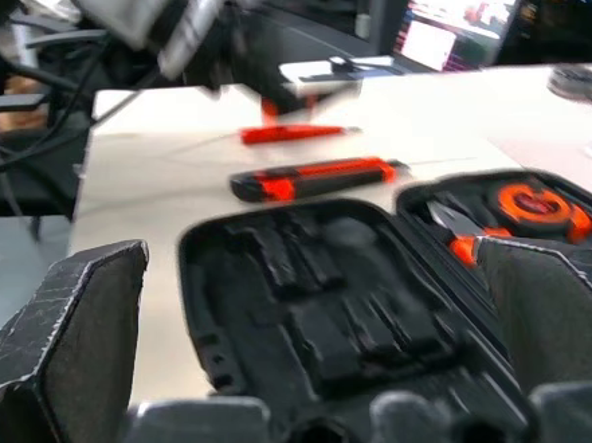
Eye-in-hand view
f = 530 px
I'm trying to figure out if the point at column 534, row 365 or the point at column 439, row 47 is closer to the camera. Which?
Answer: The point at column 534, row 365
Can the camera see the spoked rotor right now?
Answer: No
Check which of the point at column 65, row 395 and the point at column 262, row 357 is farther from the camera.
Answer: The point at column 262, row 357
